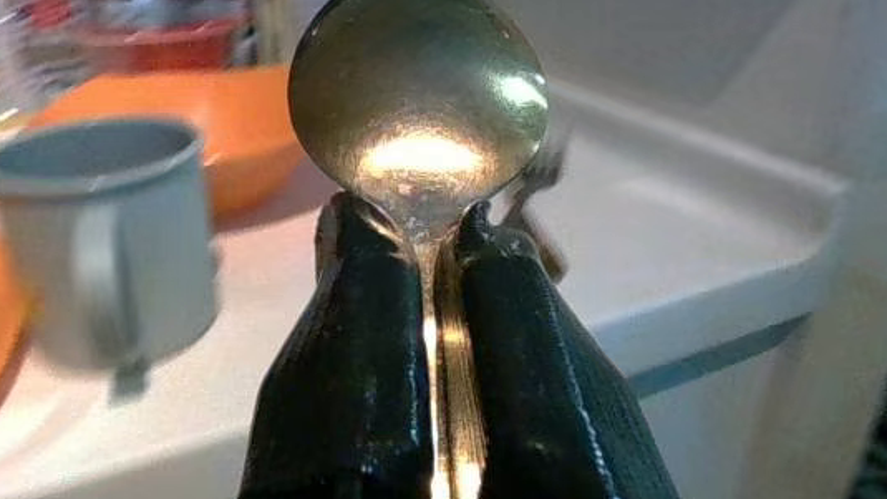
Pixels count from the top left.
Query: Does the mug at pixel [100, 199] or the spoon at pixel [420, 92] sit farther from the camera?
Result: That would be the mug.
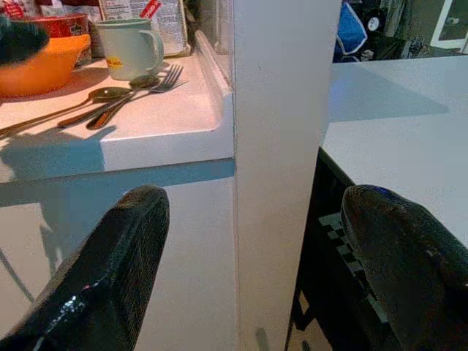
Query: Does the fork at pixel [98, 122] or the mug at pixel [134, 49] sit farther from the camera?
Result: That would be the mug.
